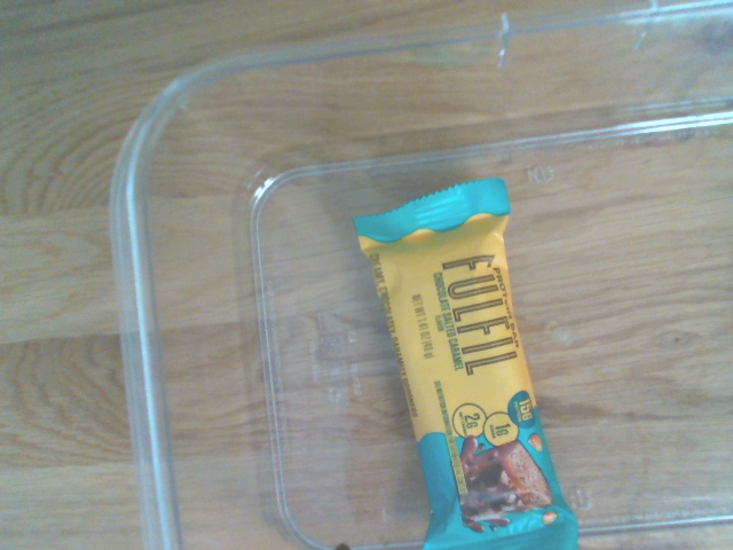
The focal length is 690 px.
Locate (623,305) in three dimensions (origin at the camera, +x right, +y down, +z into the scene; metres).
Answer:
(0.097, 0.014, 0.266)

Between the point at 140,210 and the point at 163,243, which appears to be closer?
the point at 140,210

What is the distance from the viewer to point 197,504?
0.276 m

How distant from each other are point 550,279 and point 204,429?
148mm

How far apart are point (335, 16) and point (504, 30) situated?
67 millimetres

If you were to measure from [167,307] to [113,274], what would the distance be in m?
0.026

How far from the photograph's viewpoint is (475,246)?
0.238 m

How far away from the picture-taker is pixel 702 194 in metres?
0.265

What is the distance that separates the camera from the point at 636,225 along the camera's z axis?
0.266m

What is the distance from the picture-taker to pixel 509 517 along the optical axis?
231mm

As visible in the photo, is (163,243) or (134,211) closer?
(134,211)

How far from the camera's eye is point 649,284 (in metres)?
0.265

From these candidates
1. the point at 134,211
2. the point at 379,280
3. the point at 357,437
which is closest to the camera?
the point at 134,211

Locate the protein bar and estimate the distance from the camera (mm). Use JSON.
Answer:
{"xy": [464, 372], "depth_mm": 235}

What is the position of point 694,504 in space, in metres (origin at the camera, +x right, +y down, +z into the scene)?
(0.122, 0.088, 0.261)

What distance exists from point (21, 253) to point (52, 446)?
78mm

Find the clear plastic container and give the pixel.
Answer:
[143, 378]

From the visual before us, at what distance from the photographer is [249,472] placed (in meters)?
0.275

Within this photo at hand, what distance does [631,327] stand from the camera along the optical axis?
0.265m
